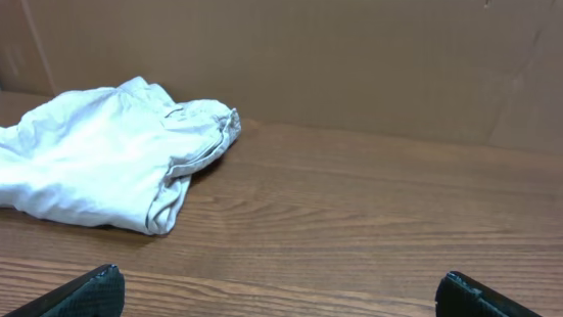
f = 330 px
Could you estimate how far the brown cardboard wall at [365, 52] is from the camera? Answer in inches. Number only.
21.4
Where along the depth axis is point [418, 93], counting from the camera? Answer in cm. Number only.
57.6
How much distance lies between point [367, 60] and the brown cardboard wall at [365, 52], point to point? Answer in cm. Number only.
1.4
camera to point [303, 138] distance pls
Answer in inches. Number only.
22.5
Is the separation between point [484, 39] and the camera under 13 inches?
No
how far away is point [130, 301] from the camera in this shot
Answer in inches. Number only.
10.6
